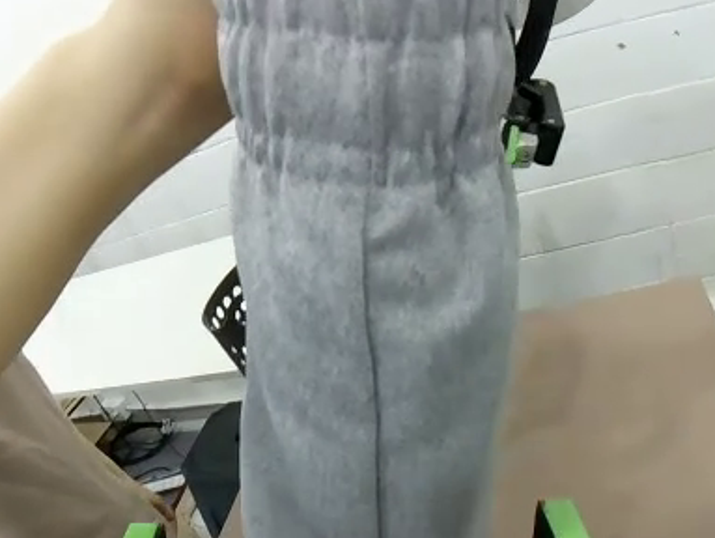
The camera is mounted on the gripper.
<question>Which would the camera see as farther away: the spot at [671, 60] or the spot at [124, 363]? Use a full sentence.</question>
<answer>Of the spot at [671, 60] and the spot at [124, 363], the one farther from the camera is the spot at [671, 60].</answer>
<question>If I'm looking through this camera, how far away is the spot at [712, 497] (feet)? Use a full sentence.</question>
<answer>Measured from the camera, the spot at [712, 497] is 1.7 feet away.</answer>
<question>Looking at this photo, what's the depth of the spot at [603, 56] (feet)? Use a full sentence.</question>
<answer>From the viewpoint of this photo, the spot at [603, 56] is 5.1 feet away.</answer>
<question>Not the pixel distance, the real one: how far is the spot at [566, 105] from the spot at [603, 56] (feet)? Use a full sentence.</question>
<answer>The spot at [603, 56] lies at a distance from the spot at [566, 105] of about 0.5 feet.</answer>
<question>Distance of the spot at [187, 262] from the lens (feet)? Use a full sentence.</question>
<answer>The distance from the camera to the spot at [187, 262] comes out to 5.0 feet.</answer>
<question>If you measured straight from the spot at [667, 245] to the spot at [671, 60] with a ruler, what would you get (feet)? Use a full sentence.</question>
<answer>A string stretched from the spot at [667, 245] to the spot at [671, 60] would measure 1.7 feet.</answer>
<question>Estimate the distance between the camera and the spot at [667, 245]. Give it in feet. Use a full sentence.</question>
<answer>The camera sees the spot at [667, 245] at a depth of 5.7 feet.</answer>
